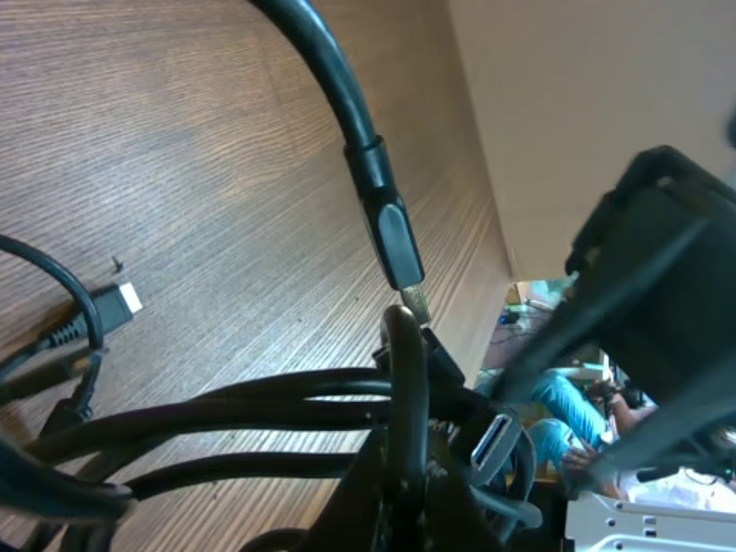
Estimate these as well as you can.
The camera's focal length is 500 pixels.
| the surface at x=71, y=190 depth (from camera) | 25.4 cm. |
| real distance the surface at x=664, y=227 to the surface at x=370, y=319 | 35.7 cm. |
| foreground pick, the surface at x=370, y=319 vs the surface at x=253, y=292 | The surface at x=253, y=292. |
